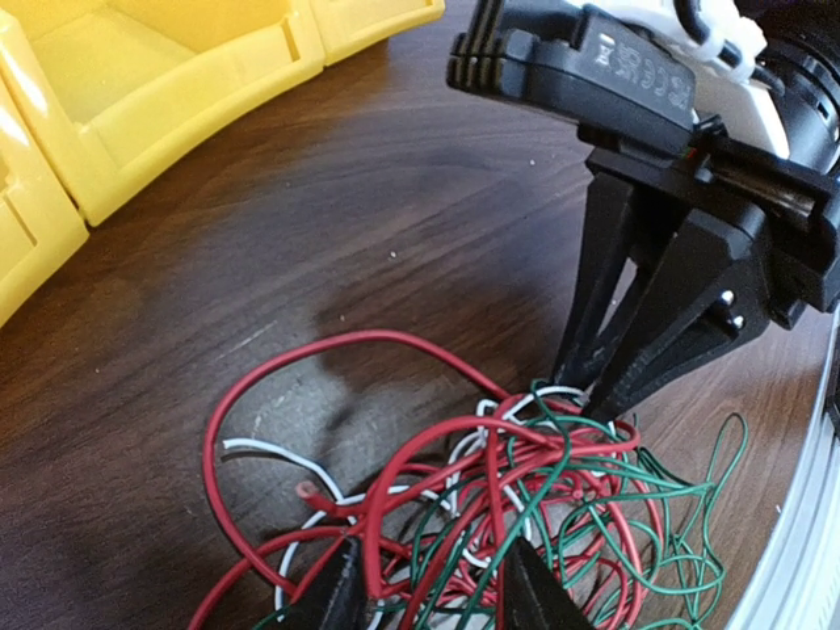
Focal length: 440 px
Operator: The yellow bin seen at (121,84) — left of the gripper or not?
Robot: yes
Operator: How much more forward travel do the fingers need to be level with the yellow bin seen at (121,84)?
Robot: approximately 12.1 centimetres
